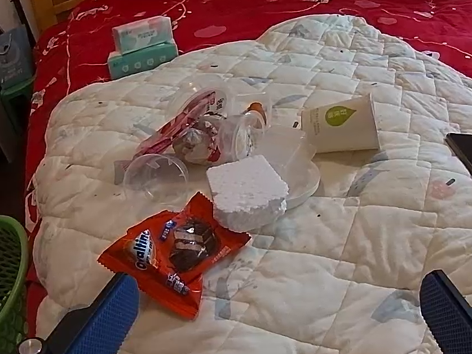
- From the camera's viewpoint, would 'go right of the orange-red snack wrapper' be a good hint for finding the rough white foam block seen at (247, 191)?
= yes
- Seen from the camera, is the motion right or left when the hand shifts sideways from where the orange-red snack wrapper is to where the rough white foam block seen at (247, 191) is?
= right
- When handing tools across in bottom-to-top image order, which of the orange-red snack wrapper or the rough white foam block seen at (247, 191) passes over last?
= the rough white foam block
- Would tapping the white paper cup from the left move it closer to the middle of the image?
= no
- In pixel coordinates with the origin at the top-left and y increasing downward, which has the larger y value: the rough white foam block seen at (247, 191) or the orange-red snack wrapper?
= the orange-red snack wrapper
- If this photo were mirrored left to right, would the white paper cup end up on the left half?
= yes
